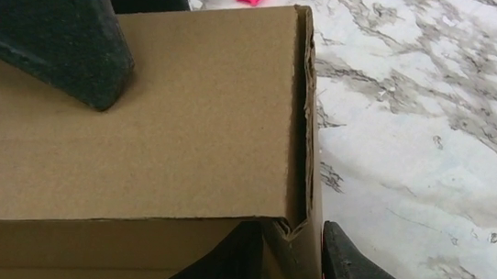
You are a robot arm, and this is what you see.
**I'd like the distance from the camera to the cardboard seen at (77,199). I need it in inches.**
3.2 inches

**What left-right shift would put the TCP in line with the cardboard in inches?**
Left: 1.6 inches

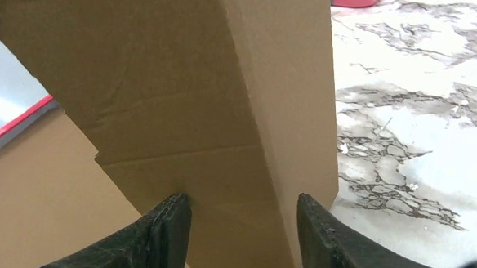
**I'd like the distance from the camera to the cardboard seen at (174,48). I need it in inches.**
3.6 inches

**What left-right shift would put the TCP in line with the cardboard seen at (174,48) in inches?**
Left: 0.6 inches

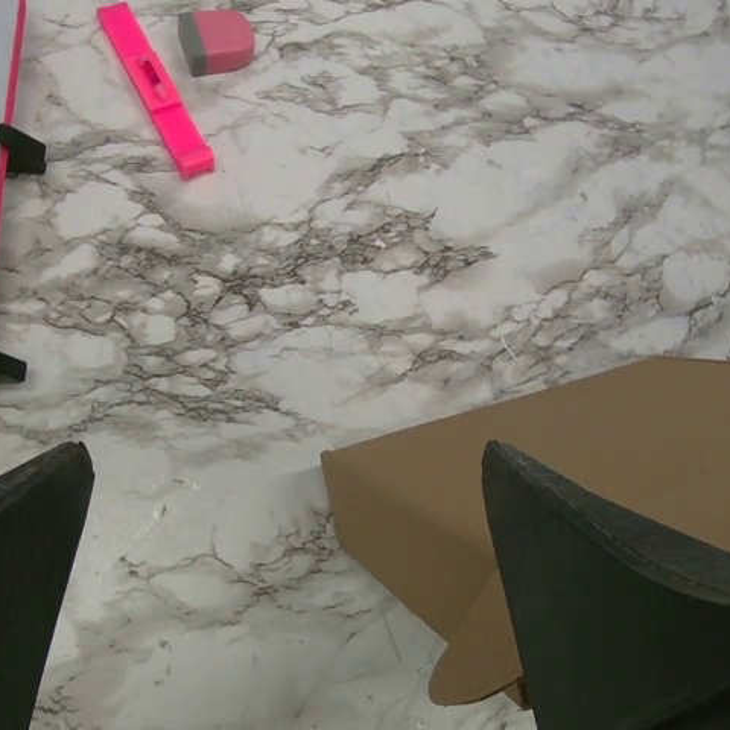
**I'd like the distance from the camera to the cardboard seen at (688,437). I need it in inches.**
11.7 inches

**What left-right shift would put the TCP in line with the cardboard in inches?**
Right: 7.0 inches

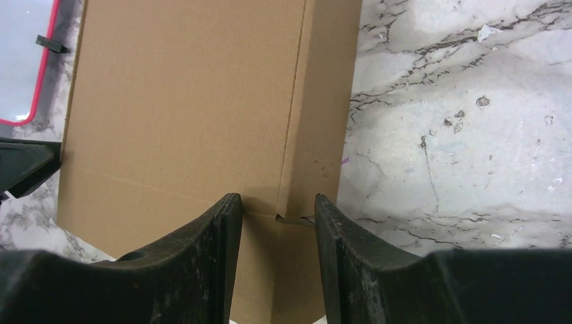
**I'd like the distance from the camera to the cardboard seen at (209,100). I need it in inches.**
6.8 inches

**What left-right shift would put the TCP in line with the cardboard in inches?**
Left: 1.6 inches

